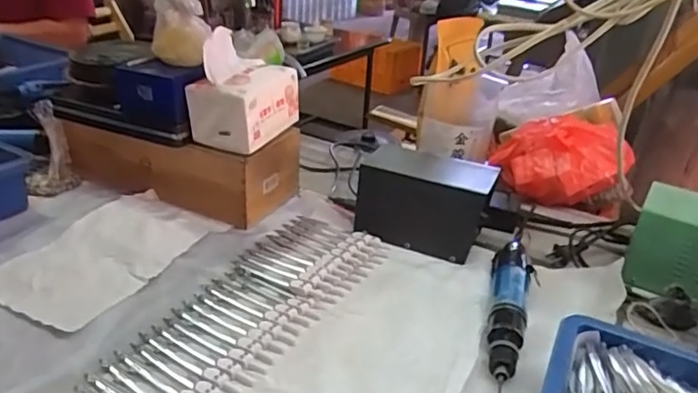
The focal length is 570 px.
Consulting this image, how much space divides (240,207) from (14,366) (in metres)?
0.318

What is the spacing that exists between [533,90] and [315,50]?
1251mm

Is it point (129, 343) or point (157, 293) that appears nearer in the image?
point (129, 343)

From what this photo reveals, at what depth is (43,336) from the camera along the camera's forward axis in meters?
0.553

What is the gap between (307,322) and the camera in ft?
1.943

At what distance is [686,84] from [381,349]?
1.673 metres

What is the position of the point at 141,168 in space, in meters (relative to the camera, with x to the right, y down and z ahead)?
(-0.299, -0.040, 0.825)

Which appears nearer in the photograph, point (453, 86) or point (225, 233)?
point (225, 233)

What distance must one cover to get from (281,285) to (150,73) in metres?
0.320

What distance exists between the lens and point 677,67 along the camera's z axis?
1.201m

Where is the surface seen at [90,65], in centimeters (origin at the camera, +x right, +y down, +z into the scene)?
(-35.3, -17.9, 77.9)

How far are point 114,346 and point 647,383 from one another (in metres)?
0.466

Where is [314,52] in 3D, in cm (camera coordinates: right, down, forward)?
(-13.2, -54.2, 214.6)

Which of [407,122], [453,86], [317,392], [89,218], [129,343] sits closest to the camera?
[317,392]

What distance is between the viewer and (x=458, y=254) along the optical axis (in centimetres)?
70.9

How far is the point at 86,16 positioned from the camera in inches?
61.60

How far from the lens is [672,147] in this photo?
6.347 feet

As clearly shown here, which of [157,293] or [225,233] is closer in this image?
[157,293]

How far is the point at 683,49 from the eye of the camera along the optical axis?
3.897ft

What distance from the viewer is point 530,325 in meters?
0.601

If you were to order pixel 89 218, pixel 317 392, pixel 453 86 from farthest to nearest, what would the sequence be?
pixel 453 86 → pixel 89 218 → pixel 317 392

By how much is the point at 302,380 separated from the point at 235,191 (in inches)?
12.15

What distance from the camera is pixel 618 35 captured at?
1.416 m
